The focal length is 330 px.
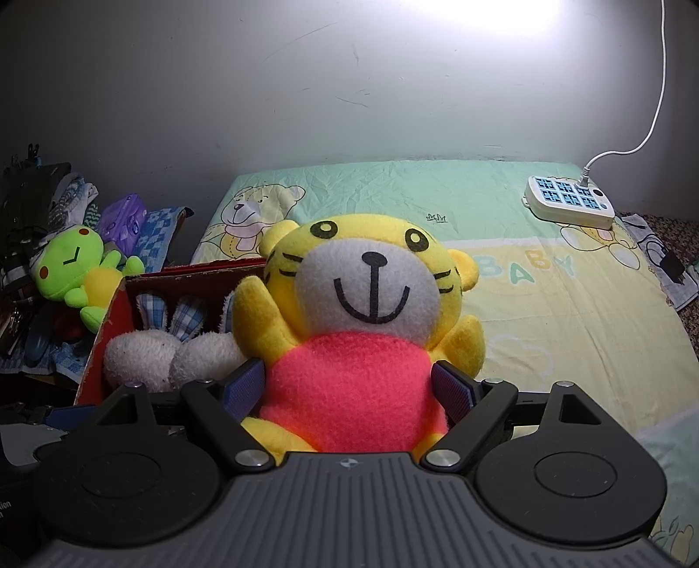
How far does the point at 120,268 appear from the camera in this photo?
473 millimetres

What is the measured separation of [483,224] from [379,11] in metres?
0.401

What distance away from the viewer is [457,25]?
40.8 cm

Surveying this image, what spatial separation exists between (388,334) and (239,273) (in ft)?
0.525

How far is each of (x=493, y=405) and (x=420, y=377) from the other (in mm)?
61

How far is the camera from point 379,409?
130 millimetres

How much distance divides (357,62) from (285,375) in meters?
0.549

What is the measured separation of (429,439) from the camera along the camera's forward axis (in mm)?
123

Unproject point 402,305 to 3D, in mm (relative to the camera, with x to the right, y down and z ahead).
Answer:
(24, 10, 154)

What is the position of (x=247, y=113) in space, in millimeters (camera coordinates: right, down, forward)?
(-200, -328, 544)

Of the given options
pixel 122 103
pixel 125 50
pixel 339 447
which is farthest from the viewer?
pixel 122 103

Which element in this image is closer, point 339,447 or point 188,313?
point 339,447

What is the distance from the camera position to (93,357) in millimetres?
206

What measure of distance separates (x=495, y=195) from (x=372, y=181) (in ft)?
0.730

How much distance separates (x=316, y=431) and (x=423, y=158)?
0.608m

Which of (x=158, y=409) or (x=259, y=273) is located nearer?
(x=158, y=409)

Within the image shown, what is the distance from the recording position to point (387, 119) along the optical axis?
55.9cm

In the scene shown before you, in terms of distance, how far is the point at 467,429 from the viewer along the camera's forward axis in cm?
6.7

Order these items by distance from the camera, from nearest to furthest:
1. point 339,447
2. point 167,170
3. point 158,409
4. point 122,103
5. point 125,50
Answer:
point 158,409 → point 339,447 → point 125,50 → point 122,103 → point 167,170

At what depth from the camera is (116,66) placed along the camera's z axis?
1.362 feet

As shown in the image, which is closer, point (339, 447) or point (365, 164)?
point (339, 447)

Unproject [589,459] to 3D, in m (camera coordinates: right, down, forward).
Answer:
(0.049, 0.036, 0.046)

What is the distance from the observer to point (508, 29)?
398 millimetres
